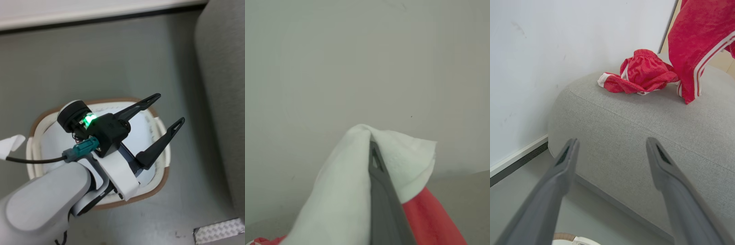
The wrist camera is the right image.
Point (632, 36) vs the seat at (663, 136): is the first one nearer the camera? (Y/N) N
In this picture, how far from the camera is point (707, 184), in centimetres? 31 centimetres
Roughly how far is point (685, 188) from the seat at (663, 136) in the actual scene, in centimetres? 29 centimetres
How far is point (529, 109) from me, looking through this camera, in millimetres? 510 millimetres
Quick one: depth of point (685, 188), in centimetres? 7 centimetres
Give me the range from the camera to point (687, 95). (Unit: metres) 0.41 metres
